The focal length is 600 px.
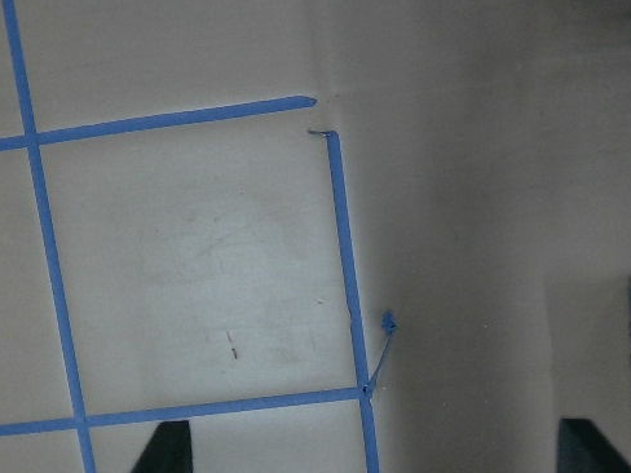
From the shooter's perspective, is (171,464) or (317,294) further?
(317,294)

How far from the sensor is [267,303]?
1.608ft

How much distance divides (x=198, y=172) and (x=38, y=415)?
0.25m

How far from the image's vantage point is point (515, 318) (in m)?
0.47

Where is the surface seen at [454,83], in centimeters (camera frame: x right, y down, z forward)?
(10.7, -11.8, 45.4)

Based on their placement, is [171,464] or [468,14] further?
[468,14]

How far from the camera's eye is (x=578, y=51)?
1.455 ft

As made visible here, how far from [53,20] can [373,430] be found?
41.7 cm

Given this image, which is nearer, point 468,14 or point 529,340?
point 468,14

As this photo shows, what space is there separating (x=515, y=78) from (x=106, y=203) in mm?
337

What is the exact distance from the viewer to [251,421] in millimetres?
505

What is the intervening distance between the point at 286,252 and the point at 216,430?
0.533 ft

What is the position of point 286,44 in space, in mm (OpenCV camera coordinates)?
(-23, -149, 461)

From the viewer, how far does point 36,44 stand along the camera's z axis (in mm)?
477

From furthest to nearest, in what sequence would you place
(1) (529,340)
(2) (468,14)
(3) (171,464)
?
(1) (529,340) → (2) (468,14) → (3) (171,464)

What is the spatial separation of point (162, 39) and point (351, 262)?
230 millimetres

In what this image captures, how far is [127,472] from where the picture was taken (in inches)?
20.46

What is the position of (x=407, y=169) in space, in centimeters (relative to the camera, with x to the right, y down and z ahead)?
(7.2, -5.2, 46.6)

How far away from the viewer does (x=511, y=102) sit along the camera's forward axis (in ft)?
1.49

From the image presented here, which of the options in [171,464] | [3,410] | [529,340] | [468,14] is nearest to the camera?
[171,464]

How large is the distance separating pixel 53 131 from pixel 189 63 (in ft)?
0.40

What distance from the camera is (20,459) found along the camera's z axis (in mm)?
526

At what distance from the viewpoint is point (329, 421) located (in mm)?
499
